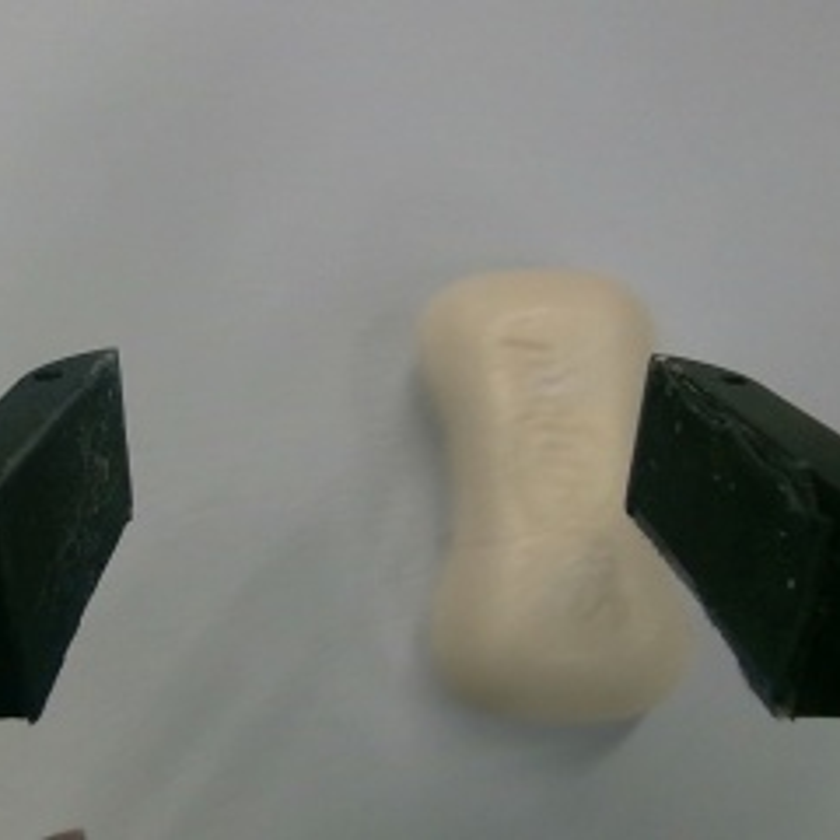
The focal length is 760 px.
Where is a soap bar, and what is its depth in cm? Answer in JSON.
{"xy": [544, 526], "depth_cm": 14.7}
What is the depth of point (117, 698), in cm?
17.0
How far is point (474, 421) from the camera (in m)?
0.155
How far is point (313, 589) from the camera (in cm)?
17.5
